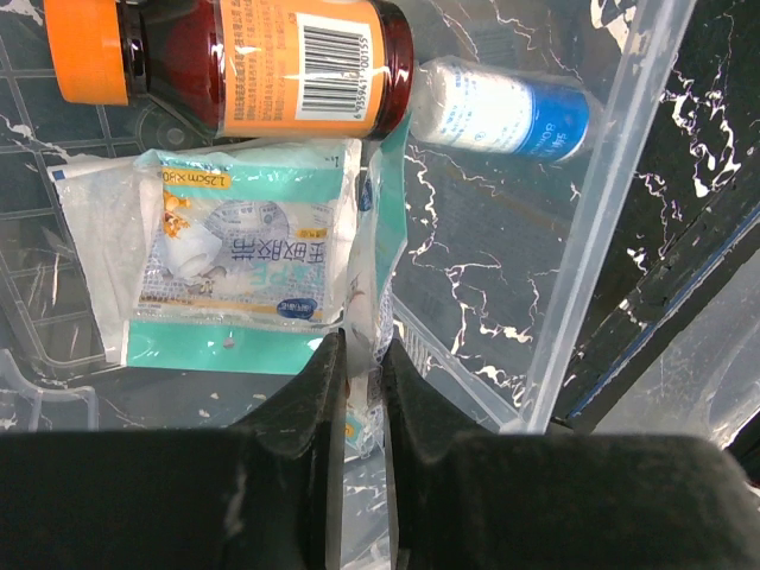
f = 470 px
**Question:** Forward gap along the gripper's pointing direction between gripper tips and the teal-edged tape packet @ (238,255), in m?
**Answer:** 0.04 meters.

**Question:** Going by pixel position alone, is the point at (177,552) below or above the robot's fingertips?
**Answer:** Below.

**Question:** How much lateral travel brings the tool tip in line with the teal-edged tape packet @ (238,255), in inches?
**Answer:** 2 inches to the left.

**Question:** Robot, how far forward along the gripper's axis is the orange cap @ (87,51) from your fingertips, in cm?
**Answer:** 4 centimeters.

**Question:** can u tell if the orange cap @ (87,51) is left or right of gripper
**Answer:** Left.

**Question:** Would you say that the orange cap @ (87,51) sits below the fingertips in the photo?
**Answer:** No.

